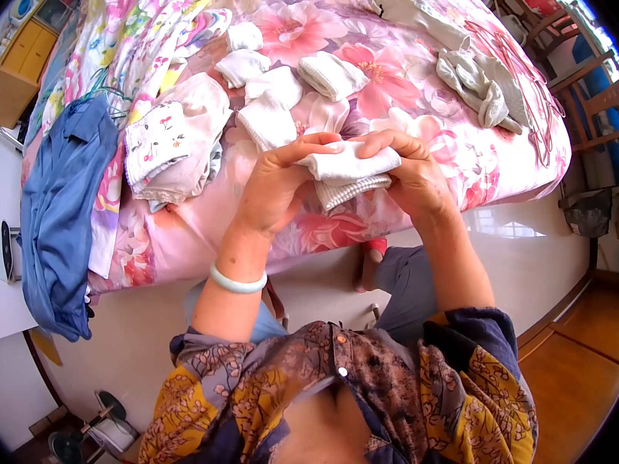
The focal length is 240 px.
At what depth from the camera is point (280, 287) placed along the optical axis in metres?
0.854

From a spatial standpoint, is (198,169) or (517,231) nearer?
(198,169)

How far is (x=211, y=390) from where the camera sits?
202 mm

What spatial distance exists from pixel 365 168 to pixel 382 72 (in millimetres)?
242

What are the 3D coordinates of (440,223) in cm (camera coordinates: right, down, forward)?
(15.8, -0.9, 25.5)

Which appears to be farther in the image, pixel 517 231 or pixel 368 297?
pixel 517 231

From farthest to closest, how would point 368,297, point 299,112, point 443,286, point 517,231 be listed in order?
point 517,231
point 368,297
point 299,112
point 443,286

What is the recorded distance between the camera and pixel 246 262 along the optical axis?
277 millimetres

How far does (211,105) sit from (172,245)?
225mm

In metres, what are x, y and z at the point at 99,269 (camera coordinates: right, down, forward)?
(-0.398, 0.076, 0.317)

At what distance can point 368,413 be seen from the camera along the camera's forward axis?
0.166 meters

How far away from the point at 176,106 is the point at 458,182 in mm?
445

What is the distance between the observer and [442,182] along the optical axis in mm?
231

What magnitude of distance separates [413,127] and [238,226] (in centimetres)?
28.8

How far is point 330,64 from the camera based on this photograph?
29.8cm

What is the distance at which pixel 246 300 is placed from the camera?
11.65 inches

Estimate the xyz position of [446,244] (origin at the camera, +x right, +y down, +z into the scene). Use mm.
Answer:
(173, 16, 264)

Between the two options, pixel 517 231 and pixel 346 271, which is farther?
pixel 517 231

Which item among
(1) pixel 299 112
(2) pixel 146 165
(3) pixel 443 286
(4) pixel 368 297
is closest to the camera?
(2) pixel 146 165

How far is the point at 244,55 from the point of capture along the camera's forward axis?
1.008 ft

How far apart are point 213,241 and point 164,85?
0.317 meters

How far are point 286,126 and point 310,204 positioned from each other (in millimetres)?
114

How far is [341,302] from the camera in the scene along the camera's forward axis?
839mm
